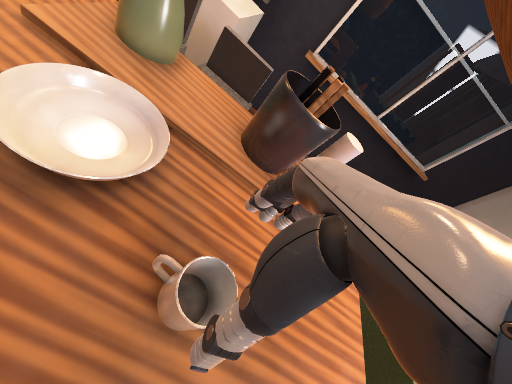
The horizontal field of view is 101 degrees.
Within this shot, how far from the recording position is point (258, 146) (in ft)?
1.864

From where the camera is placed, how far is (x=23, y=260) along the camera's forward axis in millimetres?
265

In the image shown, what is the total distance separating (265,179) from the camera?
1.965ft

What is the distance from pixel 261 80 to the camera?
1199 mm

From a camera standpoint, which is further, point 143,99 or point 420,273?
point 143,99

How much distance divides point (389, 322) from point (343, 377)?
1.779ft

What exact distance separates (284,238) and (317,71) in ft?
8.265

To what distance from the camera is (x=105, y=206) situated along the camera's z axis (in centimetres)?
34.9

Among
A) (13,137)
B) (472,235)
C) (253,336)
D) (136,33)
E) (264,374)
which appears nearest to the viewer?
(472,235)

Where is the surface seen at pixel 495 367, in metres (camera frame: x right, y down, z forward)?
(0.057, 0.041, 0.050)

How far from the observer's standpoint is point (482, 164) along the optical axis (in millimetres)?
2354

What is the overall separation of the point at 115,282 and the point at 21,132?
0.861ft

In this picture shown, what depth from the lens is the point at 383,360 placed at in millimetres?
1063

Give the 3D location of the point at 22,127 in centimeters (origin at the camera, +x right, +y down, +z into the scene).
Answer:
(-35.1, -9.7, 31.9)

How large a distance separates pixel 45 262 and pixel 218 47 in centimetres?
123.6

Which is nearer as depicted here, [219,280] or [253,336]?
[253,336]

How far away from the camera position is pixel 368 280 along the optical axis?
0.079 meters

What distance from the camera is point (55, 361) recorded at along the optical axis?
0.792 feet

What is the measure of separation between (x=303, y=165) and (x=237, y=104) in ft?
2.034

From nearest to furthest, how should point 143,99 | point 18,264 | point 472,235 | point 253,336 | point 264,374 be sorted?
point 472,235 < point 253,336 < point 18,264 < point 264,374 < point 143,99

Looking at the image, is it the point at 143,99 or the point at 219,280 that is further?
the point at 143,99

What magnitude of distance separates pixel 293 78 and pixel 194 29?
1.296 metres

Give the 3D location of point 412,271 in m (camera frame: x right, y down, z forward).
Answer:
(0.049, 0.025, 0.067)
